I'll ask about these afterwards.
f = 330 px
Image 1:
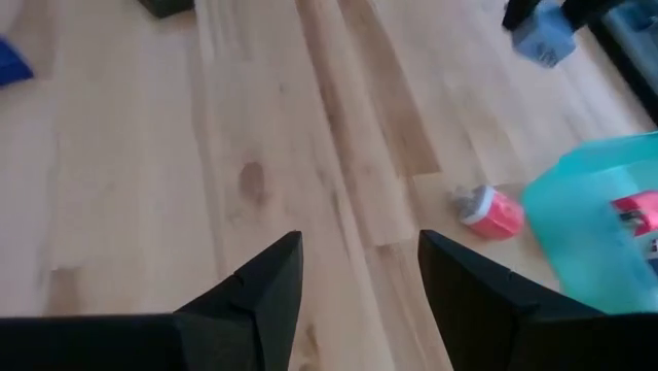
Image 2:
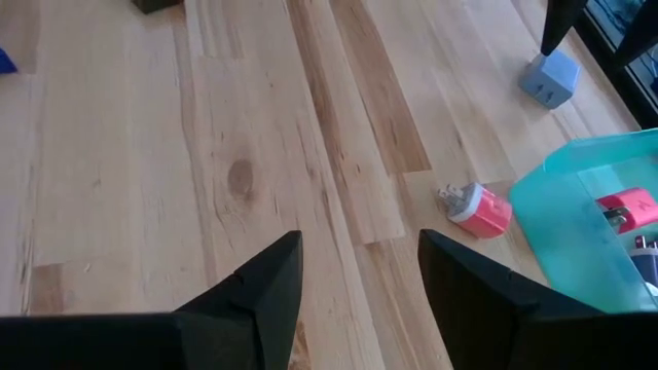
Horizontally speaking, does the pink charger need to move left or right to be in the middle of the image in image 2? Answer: Left.
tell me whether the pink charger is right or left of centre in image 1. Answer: Right.
